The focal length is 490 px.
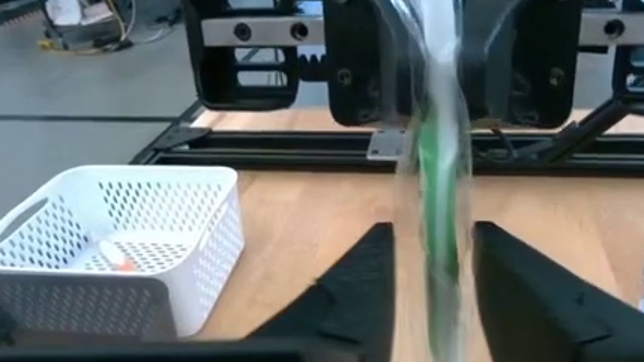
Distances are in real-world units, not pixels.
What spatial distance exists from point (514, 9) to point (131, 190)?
0.49m

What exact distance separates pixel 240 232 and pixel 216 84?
331 mm

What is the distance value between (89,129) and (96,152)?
0.32m

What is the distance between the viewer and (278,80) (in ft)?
0.64

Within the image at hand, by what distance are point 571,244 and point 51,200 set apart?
0.51 m

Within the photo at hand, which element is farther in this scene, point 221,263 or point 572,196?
point 572,196

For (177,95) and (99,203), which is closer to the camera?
(99,203)

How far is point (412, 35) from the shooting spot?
3.99 inches

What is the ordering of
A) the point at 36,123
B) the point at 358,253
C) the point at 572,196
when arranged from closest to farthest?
the point at 358,253
the point at 572,196
the point at 36,123

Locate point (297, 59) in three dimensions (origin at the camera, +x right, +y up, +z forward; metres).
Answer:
(-0.009, 0.046, 0.182)

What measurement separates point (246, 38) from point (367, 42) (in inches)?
1.92

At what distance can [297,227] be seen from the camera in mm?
539

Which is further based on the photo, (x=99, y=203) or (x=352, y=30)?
(x=99, y=203)

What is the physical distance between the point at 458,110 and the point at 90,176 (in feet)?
1.68

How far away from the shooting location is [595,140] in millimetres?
561

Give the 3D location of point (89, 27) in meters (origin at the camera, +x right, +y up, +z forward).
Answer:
(-1.978, 1.321, 4.366)

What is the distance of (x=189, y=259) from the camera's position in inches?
15.65

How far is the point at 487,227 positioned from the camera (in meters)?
0.10

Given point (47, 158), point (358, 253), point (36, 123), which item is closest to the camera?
point (358, 253)

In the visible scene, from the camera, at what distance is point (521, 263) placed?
0.260ft

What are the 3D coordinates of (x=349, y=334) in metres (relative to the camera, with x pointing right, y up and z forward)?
(0.004, -0.019, 0.062)

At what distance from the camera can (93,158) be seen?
2.60m

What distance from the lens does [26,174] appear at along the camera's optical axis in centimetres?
253.5
